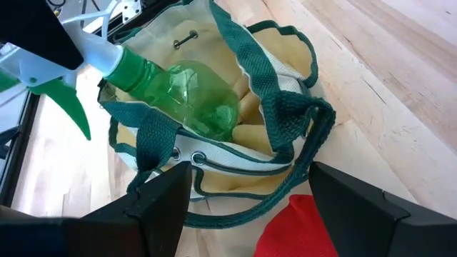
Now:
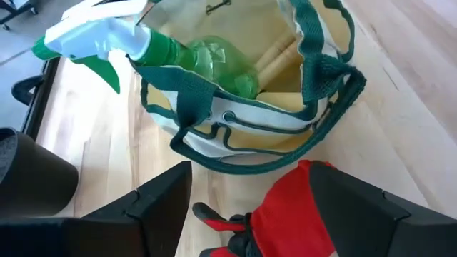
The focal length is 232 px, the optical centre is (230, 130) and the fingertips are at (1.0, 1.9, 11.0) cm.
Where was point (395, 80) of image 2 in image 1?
[380, 93]
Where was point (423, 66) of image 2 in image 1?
[405, 74]
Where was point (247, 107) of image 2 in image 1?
[215, 148]
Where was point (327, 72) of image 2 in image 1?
[292, 109]
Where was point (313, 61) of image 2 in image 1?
[271, 100]
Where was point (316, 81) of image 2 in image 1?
[281, 121]
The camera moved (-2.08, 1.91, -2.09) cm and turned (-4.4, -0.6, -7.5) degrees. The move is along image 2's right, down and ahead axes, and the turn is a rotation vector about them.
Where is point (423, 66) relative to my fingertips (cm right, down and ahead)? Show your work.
Match in image 1: (405, 74)
Lens distortion: small
Without the rotation = (405, 74) rotated by (4.4, 0.6, 7.5) degrees = (419, 79)
Parallax in y = 79 - 66 = 13 px
Pixels from centre = 79 - 130 = -51 px
Depth = (focal length · move down - pixels from centre · move ahead) / parallax = (232 · 1.91 - (-51) · (-2.09)) / 13 = (443.12 - 106.59) / 13 = 336.53 / 13 = 25.9 cm
Right of the camera ≈ 21.9 cm
Down from the camera ≈ -7.3 cm
From the fingertips = (right, down, depth) - fingertips = (21.9, -7.3, 25.9) - (1.0, 1.9, 11.0) = (20.9, -9.2, 14.9) cm
Would the fingertips close on that exact spot? no
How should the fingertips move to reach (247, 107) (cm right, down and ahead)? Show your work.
Match in image 1: (215, 148)
Lens distortion: small
Without the rotation = (215, 148) rotated by (4.4, 0.6, 7.5) degrees = (216, 128)
Parallax in x = 216 - 247 = -31 px
Pixels from centre = 216 - 230 = -14 px
Depth = (focal length · move right - pixels from centre · move ahead) / parallax = (232 · (-2.08) - (-14) · (-2.09)) / (-31) = (-482.56 - 29.26) / (-31) = -511.82 / (-31) = 16.5 cm
Right of the camera = (x - centre x) · depth / focal length = (247 - 230) · 16.5 / 232 = 1.2 cm
Down from the camera = (y - centre y) · depth / focal length = (107 - 130) · 16.5 / 232 = -1.6 cm
From the fingertips = (right, down, depth) - fingertips = (1.2, -1.6, 16.5) - (1.0, 1.9, 11.0) = (0.2, -3.5, 5.5) cm
Would the fingertips close on that exact spot? no
